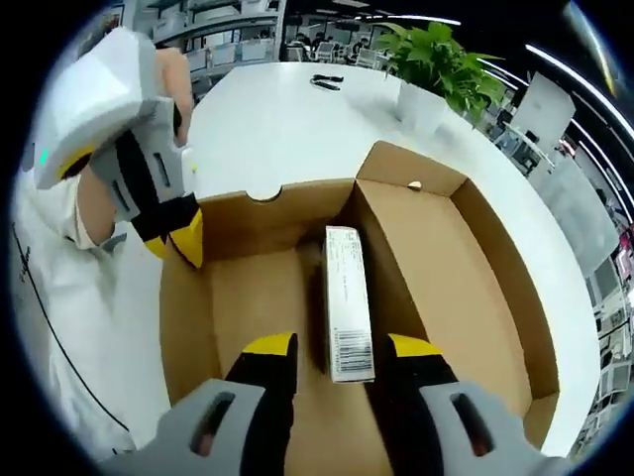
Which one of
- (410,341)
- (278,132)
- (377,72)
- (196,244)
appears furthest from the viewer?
(377,72)

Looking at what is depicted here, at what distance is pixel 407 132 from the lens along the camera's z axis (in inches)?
18.43

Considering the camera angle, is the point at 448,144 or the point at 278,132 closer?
the point at 278,132

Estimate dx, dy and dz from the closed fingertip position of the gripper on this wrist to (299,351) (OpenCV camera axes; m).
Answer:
(-0.041, 0.043, 0.038)

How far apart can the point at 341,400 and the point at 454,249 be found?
170mm

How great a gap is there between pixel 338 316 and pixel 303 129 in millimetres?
388

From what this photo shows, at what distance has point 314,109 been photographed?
46.1 cm

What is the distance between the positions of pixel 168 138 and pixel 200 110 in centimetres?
55.8

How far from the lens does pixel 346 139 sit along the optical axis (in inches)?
15.13

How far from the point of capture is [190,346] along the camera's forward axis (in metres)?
0.110

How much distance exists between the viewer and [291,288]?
0.198 m

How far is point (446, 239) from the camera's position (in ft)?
0.559

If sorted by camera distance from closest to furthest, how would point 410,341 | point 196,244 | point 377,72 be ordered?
point 410,341 → point 196,244 → point 377,72

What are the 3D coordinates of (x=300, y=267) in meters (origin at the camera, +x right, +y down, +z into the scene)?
(-0.034, 0.027, 0.212)

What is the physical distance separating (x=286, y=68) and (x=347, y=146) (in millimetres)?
912

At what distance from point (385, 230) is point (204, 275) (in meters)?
0.168

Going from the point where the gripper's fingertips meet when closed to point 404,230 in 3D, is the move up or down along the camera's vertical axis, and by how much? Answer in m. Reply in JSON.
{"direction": "up", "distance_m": 0.063}

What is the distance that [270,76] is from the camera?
2.201 ft

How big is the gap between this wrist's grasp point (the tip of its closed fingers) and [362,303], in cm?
1.7

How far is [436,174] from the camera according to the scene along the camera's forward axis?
0.630 ft

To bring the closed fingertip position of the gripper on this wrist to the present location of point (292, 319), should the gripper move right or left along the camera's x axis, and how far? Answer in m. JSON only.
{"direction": "left", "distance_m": 0.049}

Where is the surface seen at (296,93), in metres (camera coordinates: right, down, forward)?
(-0.115, -0.465, 0.531)

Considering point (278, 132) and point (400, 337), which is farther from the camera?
point (278, 132)

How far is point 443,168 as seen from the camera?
188 millimetres

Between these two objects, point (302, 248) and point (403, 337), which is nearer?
point (403, 337)

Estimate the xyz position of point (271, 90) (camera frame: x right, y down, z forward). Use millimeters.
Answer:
(-204, -501, 539)

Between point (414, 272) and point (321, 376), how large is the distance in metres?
0.121
